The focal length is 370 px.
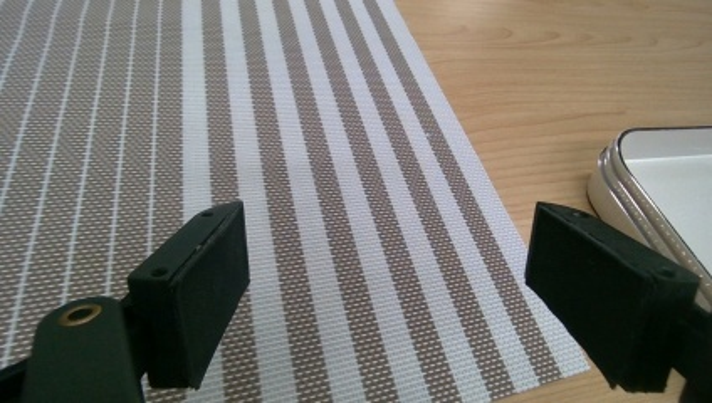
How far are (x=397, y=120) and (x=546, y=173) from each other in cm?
9.1

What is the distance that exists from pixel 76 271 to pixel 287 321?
76mm

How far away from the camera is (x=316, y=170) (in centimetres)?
17.3

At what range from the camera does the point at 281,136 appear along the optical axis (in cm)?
18.0

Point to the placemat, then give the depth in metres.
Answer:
(277, 168), 0.169 metres

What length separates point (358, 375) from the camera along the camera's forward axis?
12.7 centimetres

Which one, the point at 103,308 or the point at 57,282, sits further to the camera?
the point at 57,282

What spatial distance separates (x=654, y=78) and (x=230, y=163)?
344 millimetres

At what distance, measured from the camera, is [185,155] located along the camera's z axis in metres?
0.16

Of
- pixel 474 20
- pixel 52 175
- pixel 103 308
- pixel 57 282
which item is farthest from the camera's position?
pixel 474 20

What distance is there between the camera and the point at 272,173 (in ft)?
0.55

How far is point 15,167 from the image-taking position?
14.4 cm

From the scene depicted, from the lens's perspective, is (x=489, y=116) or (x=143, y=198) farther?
(x=489, y=116)

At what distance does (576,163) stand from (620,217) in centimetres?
5.2

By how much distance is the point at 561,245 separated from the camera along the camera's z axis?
84 mm

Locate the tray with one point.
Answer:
(664, 183)

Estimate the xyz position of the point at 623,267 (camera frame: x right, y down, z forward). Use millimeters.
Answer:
(50, 12, 67)

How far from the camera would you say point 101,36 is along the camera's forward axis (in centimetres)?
19.3

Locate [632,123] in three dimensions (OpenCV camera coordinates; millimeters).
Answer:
(195, -55, 255)
